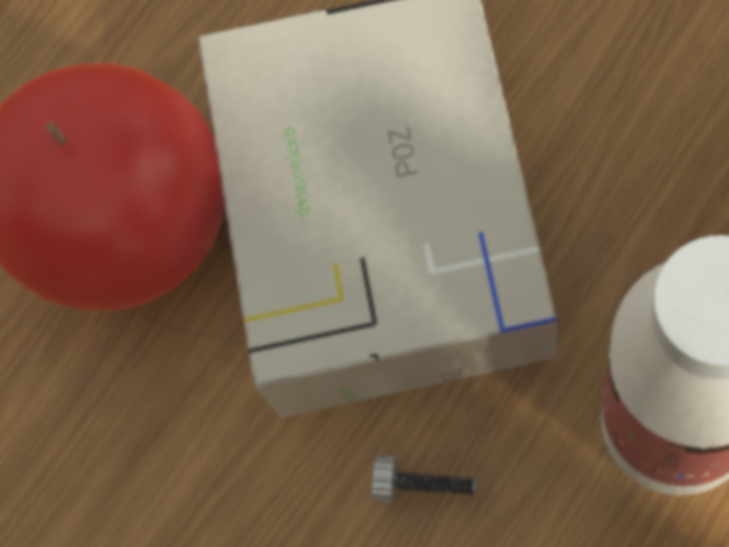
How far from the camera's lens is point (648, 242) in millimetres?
441

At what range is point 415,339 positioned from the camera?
1.305ft

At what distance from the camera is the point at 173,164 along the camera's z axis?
1.334 ft

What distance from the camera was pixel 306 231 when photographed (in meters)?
0.41

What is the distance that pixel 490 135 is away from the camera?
41.4cm

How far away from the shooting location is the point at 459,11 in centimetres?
42.8
